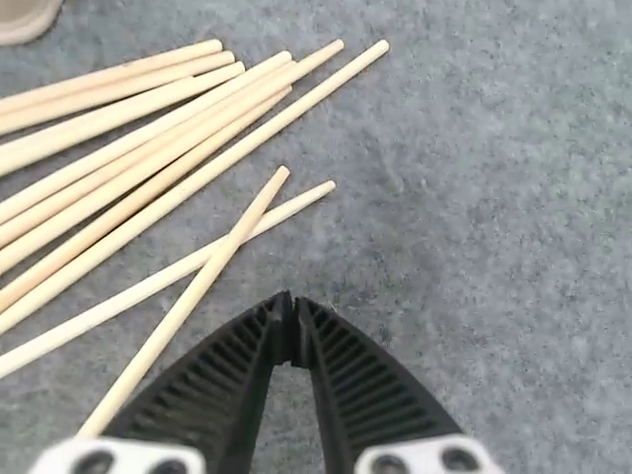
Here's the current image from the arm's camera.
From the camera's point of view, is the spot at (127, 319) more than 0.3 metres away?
No
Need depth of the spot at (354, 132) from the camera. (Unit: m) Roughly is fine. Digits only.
0.19
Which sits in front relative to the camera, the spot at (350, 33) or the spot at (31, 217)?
spot at (31, 217)
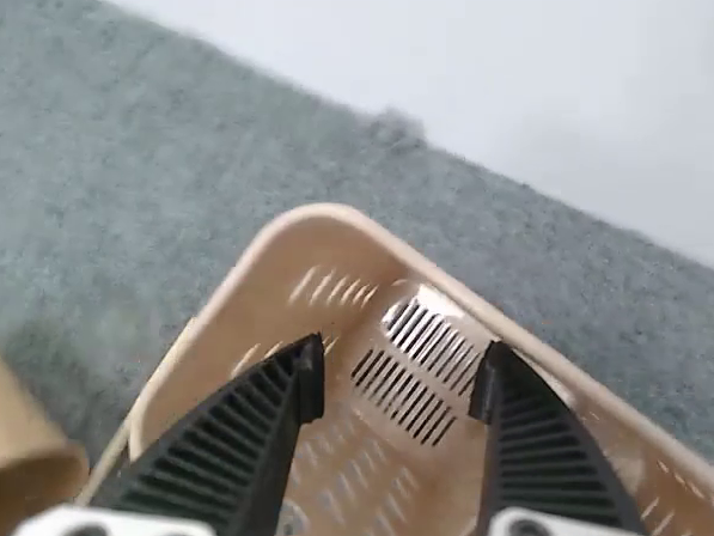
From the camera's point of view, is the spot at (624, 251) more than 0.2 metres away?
Yes
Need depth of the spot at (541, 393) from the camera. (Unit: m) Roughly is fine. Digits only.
0.11
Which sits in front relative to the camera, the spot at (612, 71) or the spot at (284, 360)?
spot at (284, 360)
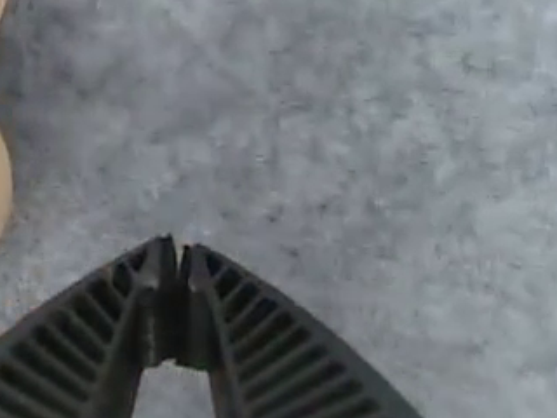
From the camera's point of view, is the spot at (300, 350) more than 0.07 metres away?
Yes
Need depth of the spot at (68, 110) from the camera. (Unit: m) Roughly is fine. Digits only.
0.19
